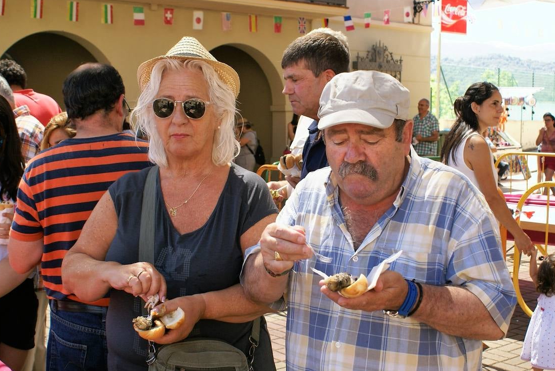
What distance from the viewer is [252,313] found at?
2.27 meters

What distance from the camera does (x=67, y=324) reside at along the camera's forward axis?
278cm

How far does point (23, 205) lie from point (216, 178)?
38.7 inches

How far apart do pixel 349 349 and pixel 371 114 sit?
0.70 metres

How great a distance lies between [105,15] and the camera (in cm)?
1254

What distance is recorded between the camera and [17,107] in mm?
5312

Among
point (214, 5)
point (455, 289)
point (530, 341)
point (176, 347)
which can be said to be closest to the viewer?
point (455, 289)

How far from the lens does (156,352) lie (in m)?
2.22

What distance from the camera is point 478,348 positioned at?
1.98 meters

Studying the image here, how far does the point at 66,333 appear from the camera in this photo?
9.12 feet

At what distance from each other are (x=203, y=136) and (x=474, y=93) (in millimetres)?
3169

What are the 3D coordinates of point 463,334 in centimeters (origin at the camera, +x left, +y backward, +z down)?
(-53, -181, 42)

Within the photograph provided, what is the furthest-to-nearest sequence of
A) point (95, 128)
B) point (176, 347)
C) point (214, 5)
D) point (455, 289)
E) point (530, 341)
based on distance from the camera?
point (214, 5) > point (530, 341) > point (95, 128) > point (176, 347) > point (455, 289)

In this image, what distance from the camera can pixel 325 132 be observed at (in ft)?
6.58

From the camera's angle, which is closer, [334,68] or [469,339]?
[469,339]

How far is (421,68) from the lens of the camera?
1784 cm

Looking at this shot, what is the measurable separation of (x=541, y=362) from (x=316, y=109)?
251 cm

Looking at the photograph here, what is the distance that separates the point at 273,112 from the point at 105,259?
13526 mm

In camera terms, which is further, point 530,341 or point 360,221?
point 530,341

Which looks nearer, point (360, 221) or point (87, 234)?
point (360, 221)

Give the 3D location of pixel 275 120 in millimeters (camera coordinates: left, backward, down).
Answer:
(47, -15692, -1579)

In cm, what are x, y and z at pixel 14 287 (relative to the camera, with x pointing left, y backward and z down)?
(134, -331, 52)

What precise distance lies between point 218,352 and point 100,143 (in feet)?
3.97
